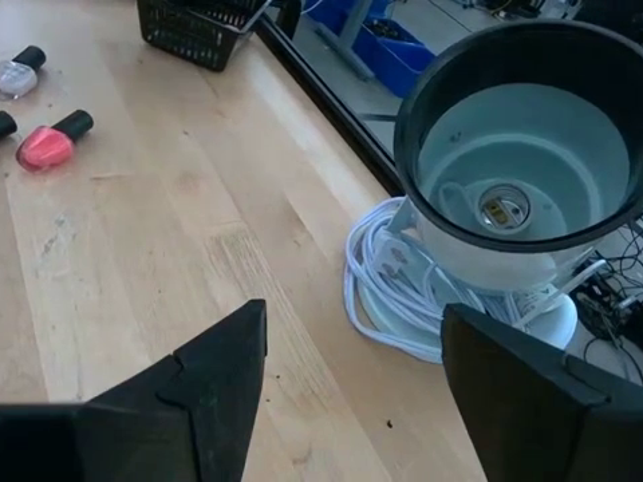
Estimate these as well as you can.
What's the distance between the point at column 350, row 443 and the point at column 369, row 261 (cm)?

12 cm

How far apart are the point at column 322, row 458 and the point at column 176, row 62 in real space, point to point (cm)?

39 cm

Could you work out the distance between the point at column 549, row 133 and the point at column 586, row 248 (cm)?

10 cm

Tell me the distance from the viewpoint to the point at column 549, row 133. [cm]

25 cm

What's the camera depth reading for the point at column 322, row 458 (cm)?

22 cm

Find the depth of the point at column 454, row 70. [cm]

21 cm

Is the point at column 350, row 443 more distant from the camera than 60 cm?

no

